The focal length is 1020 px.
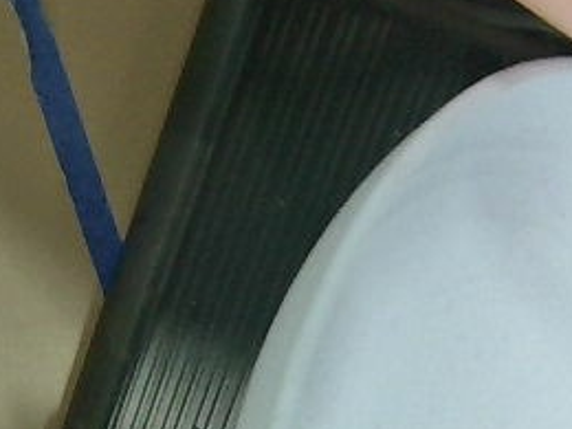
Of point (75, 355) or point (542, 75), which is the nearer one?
point (542, 75)

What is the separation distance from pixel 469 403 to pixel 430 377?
0.013 m

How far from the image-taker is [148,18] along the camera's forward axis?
27.5cm

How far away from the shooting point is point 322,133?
0.919ft

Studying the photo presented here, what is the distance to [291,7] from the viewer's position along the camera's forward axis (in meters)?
0.268

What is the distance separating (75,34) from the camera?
268 millimetres

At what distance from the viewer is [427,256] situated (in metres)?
0.186

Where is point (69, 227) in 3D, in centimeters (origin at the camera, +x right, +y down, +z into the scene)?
(-6.0, 0.4, 28.0)

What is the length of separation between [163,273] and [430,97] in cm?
8.6

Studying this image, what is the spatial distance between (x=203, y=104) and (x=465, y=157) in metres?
0.102

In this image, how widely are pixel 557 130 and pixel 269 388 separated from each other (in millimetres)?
80

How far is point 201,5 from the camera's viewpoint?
0.280 m

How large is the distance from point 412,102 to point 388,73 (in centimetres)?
1.1

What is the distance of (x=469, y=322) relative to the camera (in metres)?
0.197

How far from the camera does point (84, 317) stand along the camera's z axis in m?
0.289

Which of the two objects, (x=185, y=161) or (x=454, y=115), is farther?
(x=185, y=161)

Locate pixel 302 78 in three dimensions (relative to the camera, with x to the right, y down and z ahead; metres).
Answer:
(0.004, -0.036, 0.274)

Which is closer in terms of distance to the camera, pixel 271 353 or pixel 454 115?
pixel 271 353

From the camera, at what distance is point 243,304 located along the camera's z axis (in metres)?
0.283

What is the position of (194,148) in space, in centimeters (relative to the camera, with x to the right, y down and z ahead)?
(-2.4, -1.8, 27.1)

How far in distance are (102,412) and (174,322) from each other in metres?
0.033

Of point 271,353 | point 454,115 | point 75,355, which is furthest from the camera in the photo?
point 75,355

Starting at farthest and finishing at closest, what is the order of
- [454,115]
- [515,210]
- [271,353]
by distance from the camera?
[515,210]
[454,115]
[271,353]
